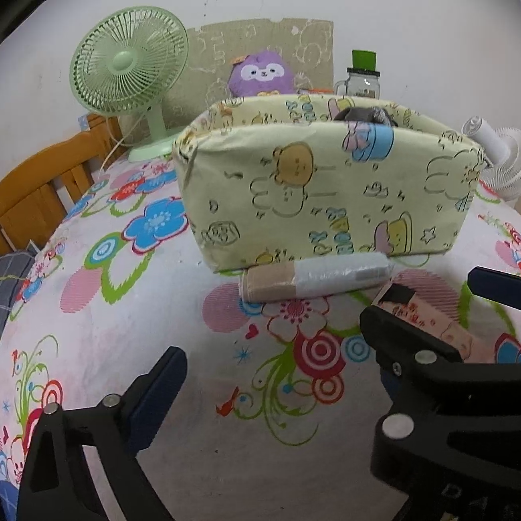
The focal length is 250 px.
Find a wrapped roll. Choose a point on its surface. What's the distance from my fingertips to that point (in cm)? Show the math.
Where the fingertips would meet: at (282, 344), depth ≈ 13.1 cm
Wrapped roll: at (317, 277), depth ≈ 14.6 cm
Forward = object depth - fingertip depth = 14.6 - 13.1 = 1.5 cm
Right of the fingertips ≈ 2.0 cm
Down from the fingertips ≈ -3.7 cm
Total distance = sqrt(forward^2 + right^2 + down^2) = sqrt(1.5^2 + 2.0^2 + (-3.7)^2) = 4.5 cm
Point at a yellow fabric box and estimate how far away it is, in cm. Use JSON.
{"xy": [321, 192], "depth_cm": 12.5}
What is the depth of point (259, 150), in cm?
10.2
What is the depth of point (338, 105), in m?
0.202
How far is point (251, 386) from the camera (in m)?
0.120
